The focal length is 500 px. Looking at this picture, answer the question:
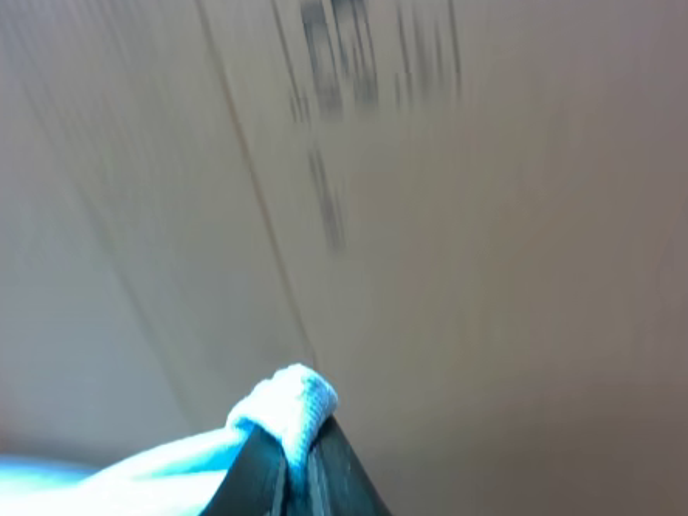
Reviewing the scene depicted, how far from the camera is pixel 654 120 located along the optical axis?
1.006ft

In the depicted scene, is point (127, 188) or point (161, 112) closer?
point (161, 112)

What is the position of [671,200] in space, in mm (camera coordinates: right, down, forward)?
(199, -35, 325)

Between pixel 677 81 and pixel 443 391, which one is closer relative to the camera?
pixel 677 81

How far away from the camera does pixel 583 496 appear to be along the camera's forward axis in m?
0.440

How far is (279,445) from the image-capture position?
0.247 feet

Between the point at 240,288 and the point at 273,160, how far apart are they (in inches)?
4.53

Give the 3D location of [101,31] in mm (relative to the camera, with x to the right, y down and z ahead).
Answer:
(-171, -160, 336)

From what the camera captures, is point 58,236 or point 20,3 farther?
point 58,236

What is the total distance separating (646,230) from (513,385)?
147 mm

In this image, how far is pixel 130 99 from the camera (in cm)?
35.5

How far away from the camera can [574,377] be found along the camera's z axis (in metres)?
0.390

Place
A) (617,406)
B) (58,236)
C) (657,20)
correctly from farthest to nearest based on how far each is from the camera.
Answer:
(58,236)
(617,406)
(657,20)

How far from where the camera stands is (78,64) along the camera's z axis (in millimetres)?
349

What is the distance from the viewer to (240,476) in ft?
0.213

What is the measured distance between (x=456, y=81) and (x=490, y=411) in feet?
0.847

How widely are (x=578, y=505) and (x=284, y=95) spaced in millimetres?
413

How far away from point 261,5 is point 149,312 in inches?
10.83

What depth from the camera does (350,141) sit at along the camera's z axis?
34.2 centimetres

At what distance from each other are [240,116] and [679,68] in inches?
10.37

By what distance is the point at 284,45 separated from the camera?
0.322 m

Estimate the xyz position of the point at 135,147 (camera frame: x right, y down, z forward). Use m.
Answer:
(-0.161, -0.085, 0.372)

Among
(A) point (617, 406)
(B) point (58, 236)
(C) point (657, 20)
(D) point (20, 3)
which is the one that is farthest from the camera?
(B) point (58, 236)
